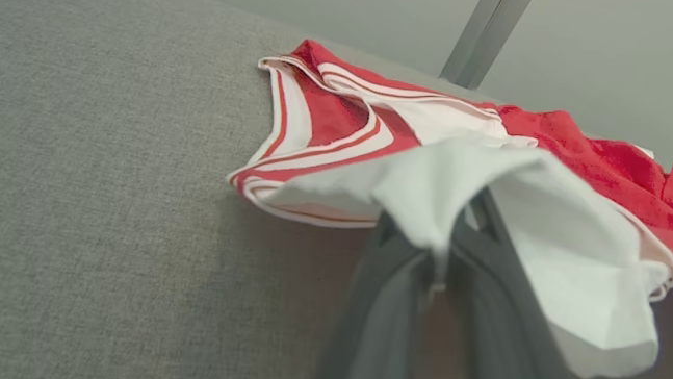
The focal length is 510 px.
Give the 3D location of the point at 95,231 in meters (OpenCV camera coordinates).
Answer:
(-0.095, 0.016, 0.220)

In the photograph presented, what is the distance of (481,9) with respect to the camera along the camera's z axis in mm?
715

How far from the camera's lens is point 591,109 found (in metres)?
0.832

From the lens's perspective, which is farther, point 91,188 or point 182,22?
point 182,22

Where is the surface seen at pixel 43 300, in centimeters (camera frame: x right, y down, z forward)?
(-10.1, 3.8, 19.5)

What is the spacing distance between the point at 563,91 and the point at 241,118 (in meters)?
0.682

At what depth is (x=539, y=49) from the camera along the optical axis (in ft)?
2.491

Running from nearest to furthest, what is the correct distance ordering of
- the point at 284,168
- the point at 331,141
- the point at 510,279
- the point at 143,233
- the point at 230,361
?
the point at 510,279 → the point at 230,361 → the point at 143,233 → the point at 284,168 → the point at 331,141

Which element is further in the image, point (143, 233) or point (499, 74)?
point (499, 74)

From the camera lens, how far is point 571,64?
77.6cm

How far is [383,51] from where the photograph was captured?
76.0 centimetres

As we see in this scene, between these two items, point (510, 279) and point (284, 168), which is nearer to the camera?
point (510, 279)

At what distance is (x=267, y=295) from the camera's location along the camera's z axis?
0.224 metres

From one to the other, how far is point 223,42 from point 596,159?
0.998ft

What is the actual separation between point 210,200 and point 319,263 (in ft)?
0.193

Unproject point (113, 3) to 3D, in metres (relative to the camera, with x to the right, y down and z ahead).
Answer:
(-0.149, -0.126, 0.355)

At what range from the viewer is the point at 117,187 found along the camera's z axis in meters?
0.238

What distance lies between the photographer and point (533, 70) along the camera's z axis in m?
0.782

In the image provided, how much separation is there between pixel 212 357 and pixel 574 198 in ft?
0.467

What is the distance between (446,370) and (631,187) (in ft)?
0.800

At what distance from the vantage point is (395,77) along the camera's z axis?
1.395ft

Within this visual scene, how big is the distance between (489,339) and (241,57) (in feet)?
1.055

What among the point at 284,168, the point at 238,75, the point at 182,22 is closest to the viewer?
the point at 284,168
